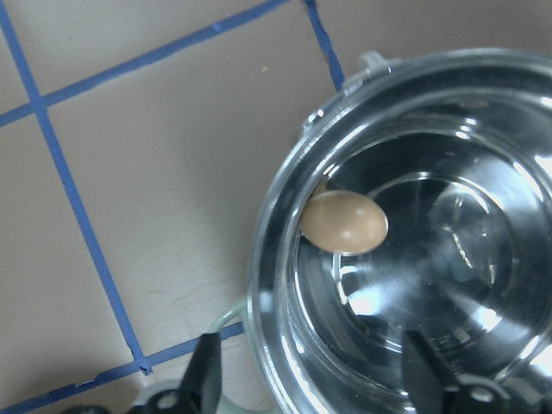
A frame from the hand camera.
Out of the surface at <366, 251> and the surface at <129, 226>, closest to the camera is the surface at <366, 251>.
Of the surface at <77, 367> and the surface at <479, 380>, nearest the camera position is the surface at <479, 380>.
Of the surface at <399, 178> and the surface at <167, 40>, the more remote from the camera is the surface at <167, 40>.
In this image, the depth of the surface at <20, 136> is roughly 34 cm.
